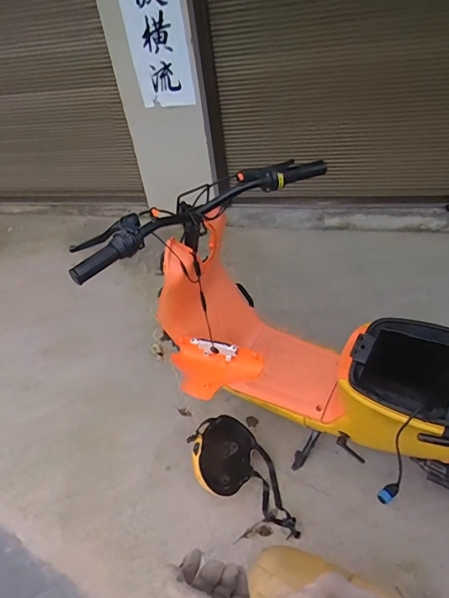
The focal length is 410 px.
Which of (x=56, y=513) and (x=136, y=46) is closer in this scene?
(x=56, y=513)

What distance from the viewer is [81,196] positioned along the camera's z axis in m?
2.757

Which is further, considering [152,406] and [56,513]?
[152,406]

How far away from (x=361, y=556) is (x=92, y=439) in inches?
41.13

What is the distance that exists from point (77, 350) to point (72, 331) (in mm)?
157

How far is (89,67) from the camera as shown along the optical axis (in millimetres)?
2150

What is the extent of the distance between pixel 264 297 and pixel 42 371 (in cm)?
109.7

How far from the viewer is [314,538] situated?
127.0 cm

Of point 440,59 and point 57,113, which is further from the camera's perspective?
point 57,113

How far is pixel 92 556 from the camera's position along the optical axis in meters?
1.287

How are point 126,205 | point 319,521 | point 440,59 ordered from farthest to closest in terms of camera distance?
point 126,205
point 440,59
point 319,521

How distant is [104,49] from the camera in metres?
2.029

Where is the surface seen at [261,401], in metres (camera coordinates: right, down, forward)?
(0.125, 0.349, 1.397)

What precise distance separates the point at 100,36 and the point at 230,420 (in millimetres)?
1898

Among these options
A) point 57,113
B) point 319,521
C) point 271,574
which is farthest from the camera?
point 57,113

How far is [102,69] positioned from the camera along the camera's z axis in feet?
6.957

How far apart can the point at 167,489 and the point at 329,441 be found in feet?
1.975

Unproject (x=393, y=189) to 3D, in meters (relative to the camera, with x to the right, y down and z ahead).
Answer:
(0.991, -0.641, 2.410)

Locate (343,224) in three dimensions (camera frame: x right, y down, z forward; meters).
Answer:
(0.740, -0.467, 2.562)

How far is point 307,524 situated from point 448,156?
1890mm

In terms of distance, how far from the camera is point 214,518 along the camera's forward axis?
135.9 cm

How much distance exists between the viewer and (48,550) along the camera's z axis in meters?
1.308

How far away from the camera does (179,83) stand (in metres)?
2.075
